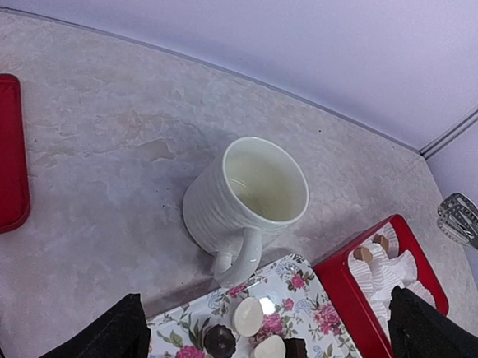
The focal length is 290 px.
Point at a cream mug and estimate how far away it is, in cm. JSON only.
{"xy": [251, 193], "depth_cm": 31.2}
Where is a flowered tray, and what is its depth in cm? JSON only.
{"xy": [299, 310], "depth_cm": 28.5}
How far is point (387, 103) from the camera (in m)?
0.644
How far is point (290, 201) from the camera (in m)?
0.279
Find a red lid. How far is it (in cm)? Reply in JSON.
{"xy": [13, 169], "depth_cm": 19.5}
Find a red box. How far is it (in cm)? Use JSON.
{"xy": [351, 306], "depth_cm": 27.8}
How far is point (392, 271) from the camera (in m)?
0.375
